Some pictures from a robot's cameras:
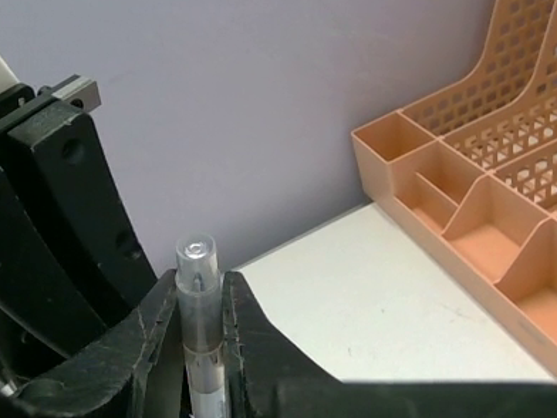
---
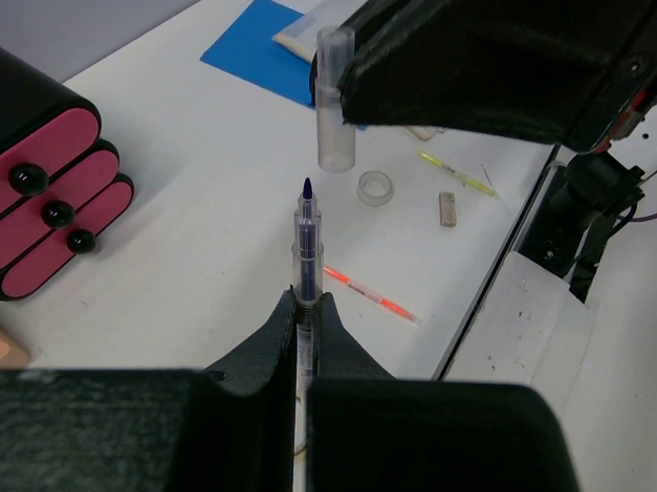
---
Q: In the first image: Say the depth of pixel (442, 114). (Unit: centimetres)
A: approximately 70.7 cm
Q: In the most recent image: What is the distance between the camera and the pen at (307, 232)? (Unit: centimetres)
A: approximately 11.4 cm
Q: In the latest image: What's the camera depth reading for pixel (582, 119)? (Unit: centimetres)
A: approximately 12.2 cm
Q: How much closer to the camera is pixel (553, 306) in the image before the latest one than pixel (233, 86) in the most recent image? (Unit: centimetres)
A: 15.2 cm
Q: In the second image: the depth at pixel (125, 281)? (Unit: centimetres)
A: approximately 49.5 cm
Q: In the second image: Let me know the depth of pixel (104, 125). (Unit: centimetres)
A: approximately 60.8 cm
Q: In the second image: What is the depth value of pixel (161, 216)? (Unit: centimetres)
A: approximately 54.5 cm
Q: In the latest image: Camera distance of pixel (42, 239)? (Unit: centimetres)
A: approximately 44.0 cm
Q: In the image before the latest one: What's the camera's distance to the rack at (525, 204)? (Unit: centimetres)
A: approximately 52.2 cm
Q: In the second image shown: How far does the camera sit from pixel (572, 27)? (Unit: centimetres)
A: approximately 10.8 cm
